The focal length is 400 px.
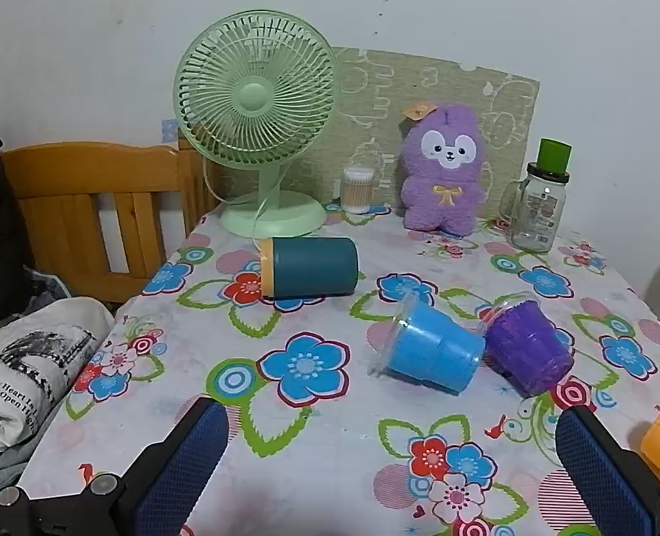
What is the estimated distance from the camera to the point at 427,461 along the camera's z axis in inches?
10.47

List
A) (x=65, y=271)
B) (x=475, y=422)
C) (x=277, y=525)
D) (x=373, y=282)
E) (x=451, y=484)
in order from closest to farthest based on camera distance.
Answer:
(x=277, y=525) < (x=451, y=484) < (x=475, y=422) < (x=373, y=282) < (x=65, y=271)

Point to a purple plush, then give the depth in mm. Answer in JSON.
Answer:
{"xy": [447, 169], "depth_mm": 594}

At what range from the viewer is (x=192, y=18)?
1.910 ft

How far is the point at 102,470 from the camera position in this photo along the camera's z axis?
9.39 inches

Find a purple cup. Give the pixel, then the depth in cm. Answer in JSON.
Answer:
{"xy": [526, 350], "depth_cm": 31.1}

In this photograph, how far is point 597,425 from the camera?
0.081 meters

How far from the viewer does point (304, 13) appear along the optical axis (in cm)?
57.6

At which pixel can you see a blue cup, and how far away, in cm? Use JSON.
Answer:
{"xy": [430, 346], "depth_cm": 30.8}

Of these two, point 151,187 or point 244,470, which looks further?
point 151,187

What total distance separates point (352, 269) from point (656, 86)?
740mm

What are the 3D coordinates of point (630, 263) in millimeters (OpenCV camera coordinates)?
(698, -20, 734)

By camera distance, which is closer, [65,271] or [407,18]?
[407,18]

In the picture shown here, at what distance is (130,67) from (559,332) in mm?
842

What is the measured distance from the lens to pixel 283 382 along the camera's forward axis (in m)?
0.339

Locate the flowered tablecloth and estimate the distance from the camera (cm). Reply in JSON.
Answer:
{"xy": [321, 456], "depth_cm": 27.2}

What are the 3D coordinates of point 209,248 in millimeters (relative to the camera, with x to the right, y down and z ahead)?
(-175, -29, 556)

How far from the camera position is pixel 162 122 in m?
0.680

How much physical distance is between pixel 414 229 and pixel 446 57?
312mm

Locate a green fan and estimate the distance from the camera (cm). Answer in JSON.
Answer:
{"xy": [256, 122], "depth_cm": 47.2}

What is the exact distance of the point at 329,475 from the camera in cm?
25.7

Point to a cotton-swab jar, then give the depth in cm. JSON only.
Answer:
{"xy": [357, 189], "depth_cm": 67.5}

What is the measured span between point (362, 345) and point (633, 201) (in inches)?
28.28
